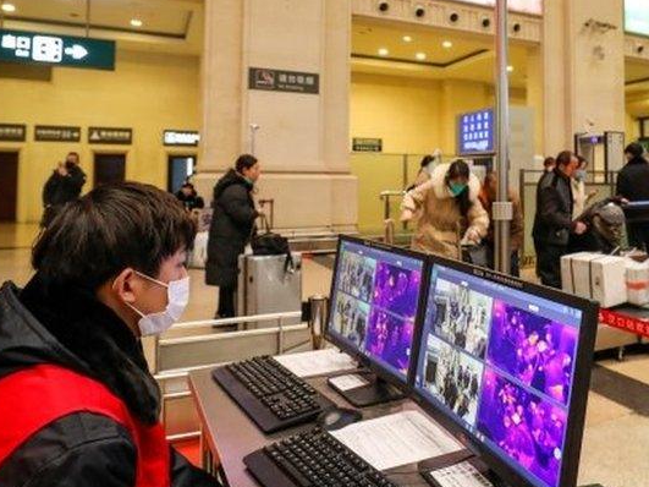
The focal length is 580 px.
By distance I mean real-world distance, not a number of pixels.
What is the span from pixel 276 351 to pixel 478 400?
1.79 m

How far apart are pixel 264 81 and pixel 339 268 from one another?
6783mm

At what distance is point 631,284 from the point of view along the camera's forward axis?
415cm

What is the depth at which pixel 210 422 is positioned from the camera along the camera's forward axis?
5.24ft

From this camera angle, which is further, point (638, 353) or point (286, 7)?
point (286, 7)

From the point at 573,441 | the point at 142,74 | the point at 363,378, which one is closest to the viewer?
the point at 573,441

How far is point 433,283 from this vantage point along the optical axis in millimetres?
1446

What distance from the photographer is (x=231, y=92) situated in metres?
8.46

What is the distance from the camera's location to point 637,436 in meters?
2.72

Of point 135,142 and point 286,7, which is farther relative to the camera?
point 135,142

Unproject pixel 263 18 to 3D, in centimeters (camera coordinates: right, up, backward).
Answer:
(-84, 321, -839)

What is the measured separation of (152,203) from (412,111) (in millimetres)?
15153

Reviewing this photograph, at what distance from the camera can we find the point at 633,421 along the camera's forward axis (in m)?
2.89

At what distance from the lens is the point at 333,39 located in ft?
29.2

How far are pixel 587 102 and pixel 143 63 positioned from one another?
10926mm

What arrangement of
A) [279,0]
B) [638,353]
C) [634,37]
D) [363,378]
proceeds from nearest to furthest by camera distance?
[363,378], [638,353], [279,0], [634,37]

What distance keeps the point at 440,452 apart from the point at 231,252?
12.6ft

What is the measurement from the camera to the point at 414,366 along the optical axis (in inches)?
58.1

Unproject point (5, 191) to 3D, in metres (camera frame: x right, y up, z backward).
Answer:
(-7.72, 1.33, -15.86)

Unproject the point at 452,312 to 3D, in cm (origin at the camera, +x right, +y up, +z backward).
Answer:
(30, -16, -134)

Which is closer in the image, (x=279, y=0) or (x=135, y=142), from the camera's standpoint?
(x=279, y=0)

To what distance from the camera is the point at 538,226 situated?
5.37m

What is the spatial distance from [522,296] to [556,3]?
10794 millimetres
